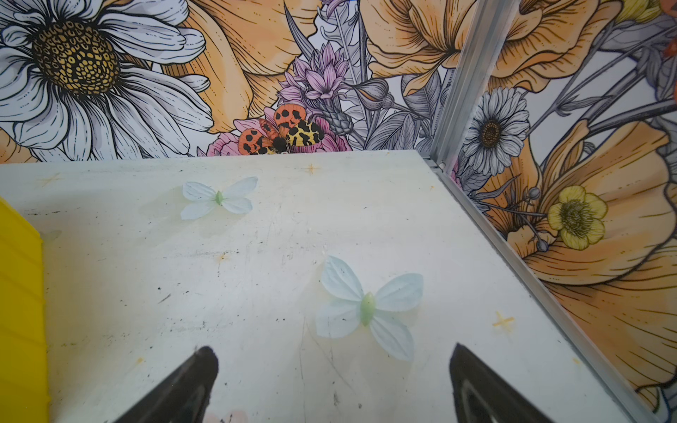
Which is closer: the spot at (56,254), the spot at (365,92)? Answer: spot at (56,254)
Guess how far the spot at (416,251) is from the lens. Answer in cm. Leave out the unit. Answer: 27.4
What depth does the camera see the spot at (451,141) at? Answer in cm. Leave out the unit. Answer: 44.3
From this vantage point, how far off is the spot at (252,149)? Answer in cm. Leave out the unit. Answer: 43.1
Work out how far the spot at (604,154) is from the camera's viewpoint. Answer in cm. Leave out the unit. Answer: 23.4
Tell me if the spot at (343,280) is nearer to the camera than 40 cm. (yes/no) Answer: Yes
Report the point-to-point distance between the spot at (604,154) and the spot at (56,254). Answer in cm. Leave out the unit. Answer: 57.3
